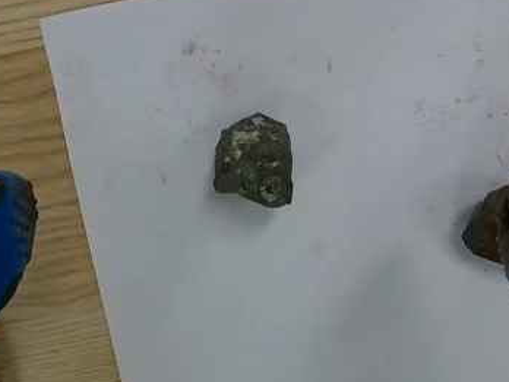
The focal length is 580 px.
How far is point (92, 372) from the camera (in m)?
0.182
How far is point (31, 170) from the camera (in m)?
0.174
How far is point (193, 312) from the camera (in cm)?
17.9
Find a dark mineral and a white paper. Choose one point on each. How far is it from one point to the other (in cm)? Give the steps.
Dark mineral: at (252, 152), depth ≈ 16.0 cm
White paper: at (337, 379), depth ≈ 18.1 cm
Gap across the image ≈ 7.5 cm
Depth gap = 18.1 - 16.0 = 2.1 cm
Straight-line distance = √(gap across the image² + depth gap²) = √(7.5² + 2.1²) = 7.8 cm
